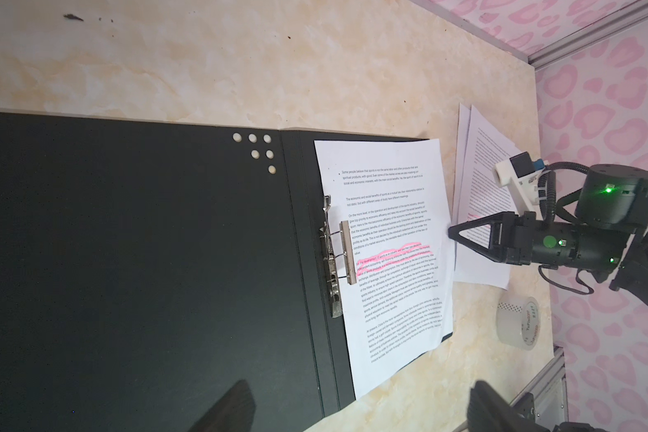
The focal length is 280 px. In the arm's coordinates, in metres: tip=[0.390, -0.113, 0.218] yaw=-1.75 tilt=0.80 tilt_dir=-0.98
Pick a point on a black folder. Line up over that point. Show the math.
Black folder: at (153, 285)
Where the gripper would land: (224, 307)
Error right in the picture: about -0.054 m
Error up in the picture: about 0.023 m
Picture right, in the arm's axes = (cos(yaw), sin(yaw)) = (cos(-1.75), sin(-1.75)) = (-0.178, -0.984)
Picture up, in the arm's axes = (-sin(yaw), cos(yaw)) = (0.984, -0.178)
Move = error right * picture right + error up * picture up = -0.054 * (-0.178, -0.984) + 0.023 * (0.984, -0.178) = (0.032, 0.049) m
New position = tip + move = (0.390, -0.113) + (0.032, 0.049) = (0.422, -0.064) m
Distance to move = sqrt(0.032^2 + 0.049^2) = 0.059 m
Already lined up (within 0.02 m)? 0.059 >= 0.02, so no
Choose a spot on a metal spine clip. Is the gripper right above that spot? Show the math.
Metal spine clip: at (332, 277)
Where the gripper would land: (224, 307)
Error right in the picture: about 0.113 m
Error up in the picture: about 0.021 m
Picture right, in the arm's axes = (cos(yaw), sin(yaw)) = (cos(-1.75), sin(-1.75)) = (-0.178, -0.984)
Picture up, in the arm's axes = (-sin(yaw), cos(yaw)) = (0.984, -0.178)
Move = error right * picture right + error up * picture up = 0.113 * (-0.178, -0.984) + 0.021 * (0.984, -0.178) = (0.001, -0.115) m
New position = tip + move = (0.390, -0.113) + (0.001, -0.115) = (0.391, -0.228) m
Distance to move = sqrt(0.001^2 + (-0.115)^2) = 0.115 m
Lined up (within 0.02 m)? 0.115 >= 0.02, so no
